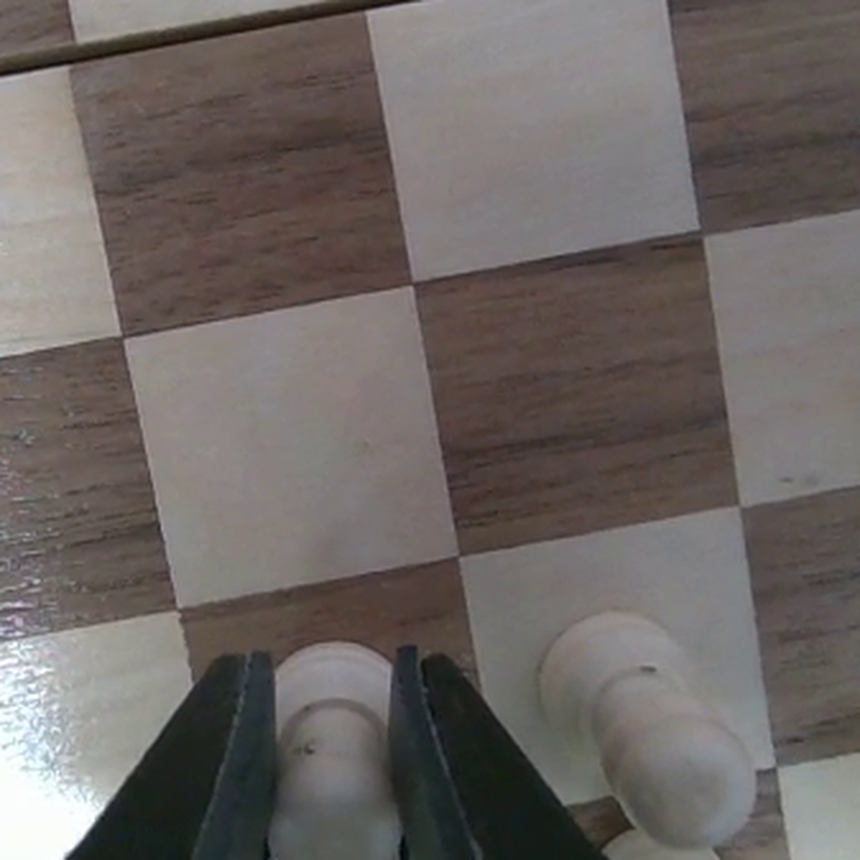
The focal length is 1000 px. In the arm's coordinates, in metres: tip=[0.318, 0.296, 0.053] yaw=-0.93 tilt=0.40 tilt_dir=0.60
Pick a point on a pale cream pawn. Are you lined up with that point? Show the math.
Pale cream pawn: pixel (616, 690)
Where the gripper would land: (330, 716)
Gap right in the image: about 0.027 m
Gap up in the image: about 0.003 m
Image right, in the arm's axes = (cos(yaw), sin(yaw)) = (cos(-0.93), sin(-0.93)) = (0.598, -0.802)
Image up, in the arm's axes = (-sin(yaw), cos(yaw)) = (0.802, 0.598)
Move = gap right * image right + gap up * image up = 0.027 * (0.598, -0.802) + 0.003 * (0.802, 0.598) = (0.019, -0.020) m
Goal = tip + move = (0.318, 0.296) + (0.019, -0.020) = (0.337, 0.276) m
Length of the move = sqrt(0.019^2 + (-0.020)^2) = 0.028 m
Lined up (within 0.02 m)? 0.028 >= 0.02, so no
